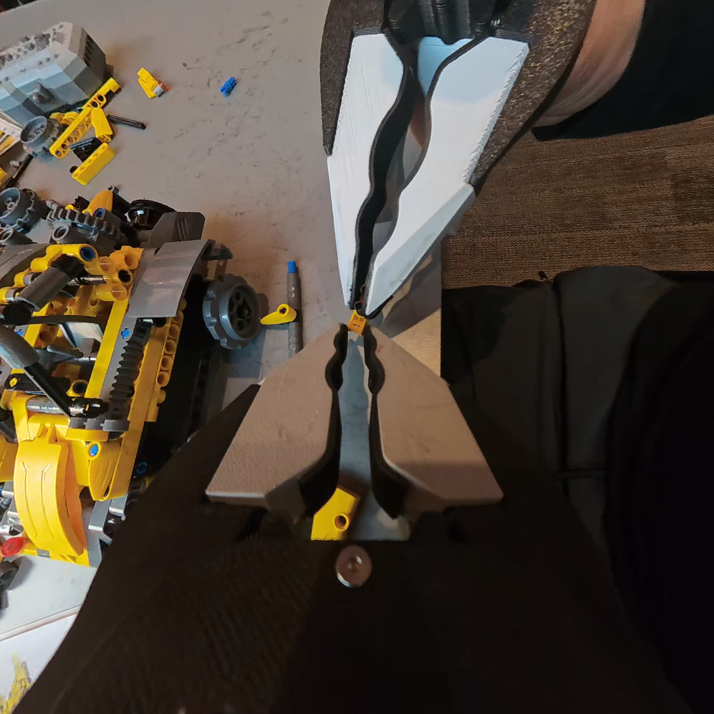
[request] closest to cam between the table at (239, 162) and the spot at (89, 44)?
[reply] the table at (239, 162)
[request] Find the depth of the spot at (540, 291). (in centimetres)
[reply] 27.3 centimetres
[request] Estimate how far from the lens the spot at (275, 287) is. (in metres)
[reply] 0.186 metres
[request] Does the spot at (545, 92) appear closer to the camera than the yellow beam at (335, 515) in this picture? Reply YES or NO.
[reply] YES
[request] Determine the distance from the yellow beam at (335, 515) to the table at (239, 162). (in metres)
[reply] 0.245 metres
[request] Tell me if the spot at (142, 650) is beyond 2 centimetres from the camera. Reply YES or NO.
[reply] YES
